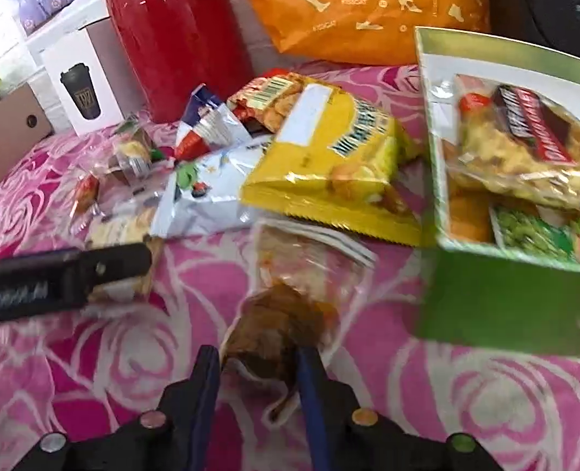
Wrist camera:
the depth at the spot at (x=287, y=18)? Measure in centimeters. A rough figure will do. It's about 27 cm away.
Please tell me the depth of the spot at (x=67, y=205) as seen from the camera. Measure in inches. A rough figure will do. 10 in, roughly.
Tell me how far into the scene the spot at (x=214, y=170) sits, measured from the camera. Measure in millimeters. The spot at (x=214, y=170) sits about 193 mm away.
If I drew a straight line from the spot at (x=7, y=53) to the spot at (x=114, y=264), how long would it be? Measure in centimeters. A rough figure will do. Straight line: 60 cm.
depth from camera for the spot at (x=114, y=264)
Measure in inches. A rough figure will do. It's roughly 6 in from the lens.
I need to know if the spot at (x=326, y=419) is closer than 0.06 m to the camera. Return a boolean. false
